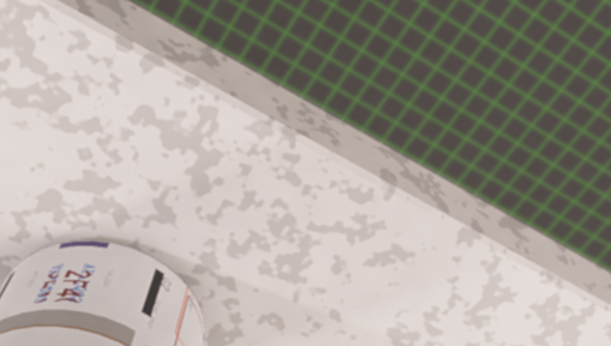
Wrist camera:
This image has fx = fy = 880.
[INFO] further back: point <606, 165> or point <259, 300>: Point <606, 165>.
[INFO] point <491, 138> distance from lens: 118.7 centimetres.
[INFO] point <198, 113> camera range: 28.6 centimetres.
